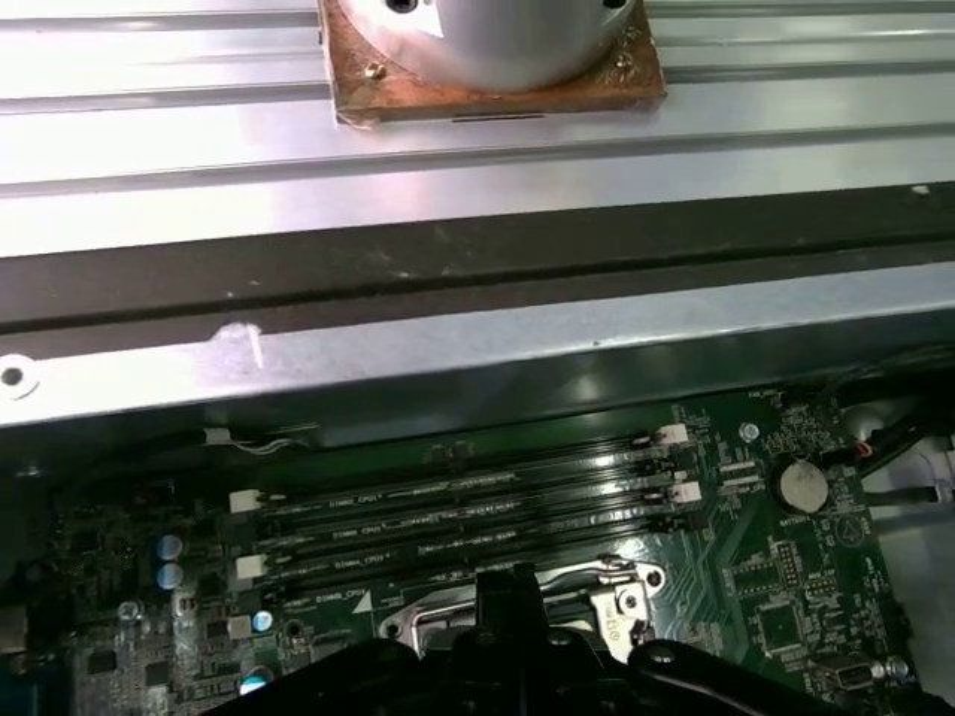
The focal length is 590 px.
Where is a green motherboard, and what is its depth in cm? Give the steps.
Pixel: (217, 581)
Endpoints: (54, 553), (879, 551)
Apparent size = √((879 - 54)² + (553 - 551)²) = 825 px
Real size ≈ 29.7 cm
Distance from the camera = focal length × real size / apparent size = 590 × 29.7 / 825 = 21.2 cm
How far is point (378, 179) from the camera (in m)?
0.26
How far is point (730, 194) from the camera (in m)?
0.28
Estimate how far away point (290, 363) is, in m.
0.07
